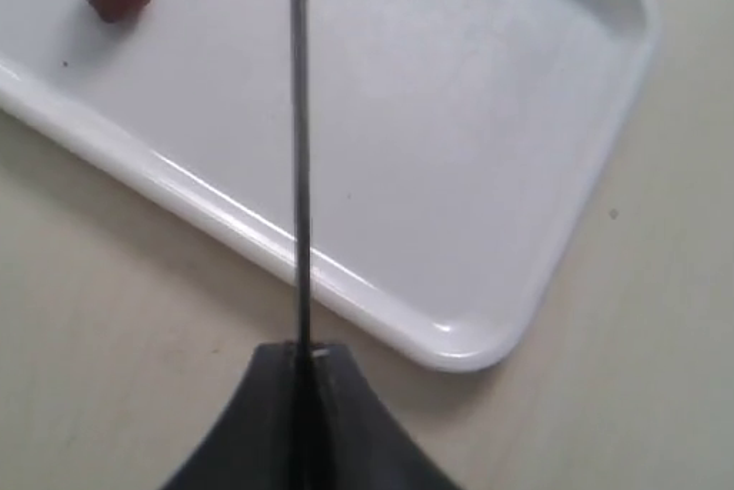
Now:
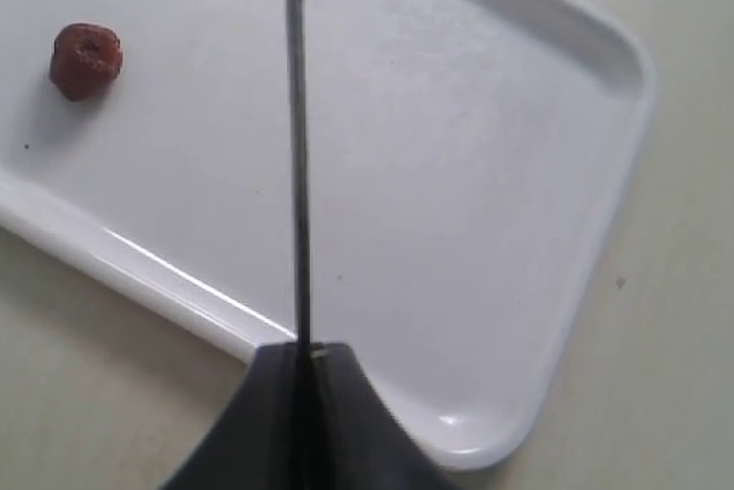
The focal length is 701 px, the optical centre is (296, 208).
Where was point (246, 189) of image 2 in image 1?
[265, 111]
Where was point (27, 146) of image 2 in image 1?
[66, 63]
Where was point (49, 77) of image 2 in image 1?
[87, 0]
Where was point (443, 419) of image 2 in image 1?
[436, 326]
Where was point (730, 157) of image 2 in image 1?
[727, 103]
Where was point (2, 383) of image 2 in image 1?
[40, 272]
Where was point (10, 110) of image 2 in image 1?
[51, 29]
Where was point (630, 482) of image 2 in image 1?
[609, 393]
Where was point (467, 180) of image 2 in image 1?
[472, 113]
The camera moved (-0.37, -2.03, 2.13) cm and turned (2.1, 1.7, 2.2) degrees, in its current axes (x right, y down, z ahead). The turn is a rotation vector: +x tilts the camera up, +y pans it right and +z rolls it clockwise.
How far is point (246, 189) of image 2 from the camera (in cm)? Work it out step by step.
Match in image 1: (265, 111)
Lens distortion: small
With the camera's turn undone = (265, 111) rotated by (-2.1, -1.7, -2.2) degrees = (241, 139)
Parallax in y = 139 - 189 = -50 px
Pixels from centre = 139 - 208 = -69 px
Depth = (focal length · move down - pixels from centre · move ahead) / parallax = (701 · (-2.03) - (-69) · 2.13) / (-50) = (-1423.03 - (-146.97)) / (-50) = -1276.06 / (-50) = 25.5 cm
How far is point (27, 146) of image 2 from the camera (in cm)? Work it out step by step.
Match in image 1: (66, 63)
Lens distortion: small
With the camera's turn undone = (66, 63) rotated by (-2.1, -1.7, -2.2) degrees = (39, 98)
Parallax in y = 98 - 146 = -48 px
Pixels from centre = 98 - 208 = -110 px
Depth = (focal length · move down - pixels from centre · move ahead) / parallax = (701 · (-2.03) - (-110) · 2.13) / (-48) = (-1423.03 - (-234.3)) / (-48) = -1188.73 / (-48) = 24.8 cm
